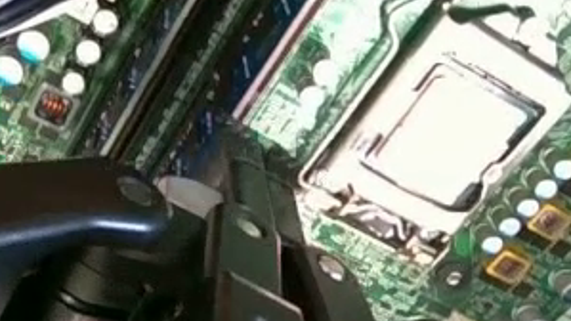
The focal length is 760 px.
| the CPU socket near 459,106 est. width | 0.063 m |
